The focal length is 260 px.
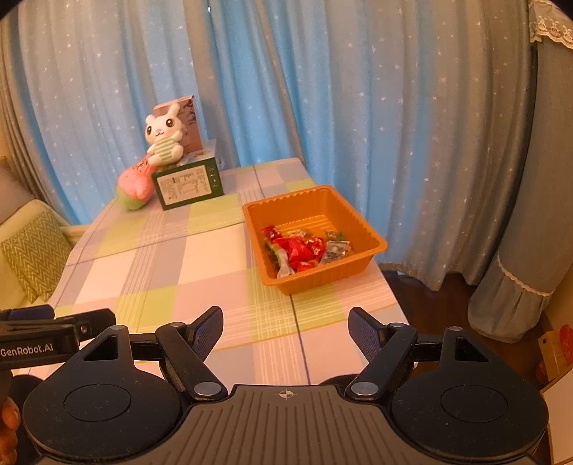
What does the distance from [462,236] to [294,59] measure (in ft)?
3.628

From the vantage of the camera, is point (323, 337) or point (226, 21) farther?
point (226, 21)

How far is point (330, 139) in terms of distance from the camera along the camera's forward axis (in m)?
1.017

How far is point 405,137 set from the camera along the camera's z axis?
0.953 meters

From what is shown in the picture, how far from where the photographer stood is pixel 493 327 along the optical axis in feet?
3.215

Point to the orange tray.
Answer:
(369, 250)

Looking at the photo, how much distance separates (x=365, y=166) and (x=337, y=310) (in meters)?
0.765

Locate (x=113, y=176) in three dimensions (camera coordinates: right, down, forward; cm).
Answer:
(-88.8, -37.1, 115.4)

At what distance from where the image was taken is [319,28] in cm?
71.3

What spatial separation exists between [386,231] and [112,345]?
4.398 feet

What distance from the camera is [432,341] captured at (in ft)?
0.267

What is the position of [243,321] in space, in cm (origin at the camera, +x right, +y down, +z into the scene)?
(-6.9, 12.2, 43.1)

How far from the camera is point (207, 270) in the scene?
1.784ft

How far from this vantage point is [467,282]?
1290mm

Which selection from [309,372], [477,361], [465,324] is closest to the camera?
[477,361]

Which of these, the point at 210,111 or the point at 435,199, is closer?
the point at 210,111

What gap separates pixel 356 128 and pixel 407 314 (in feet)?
3.067

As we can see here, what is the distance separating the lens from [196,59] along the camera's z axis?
2.456 feet
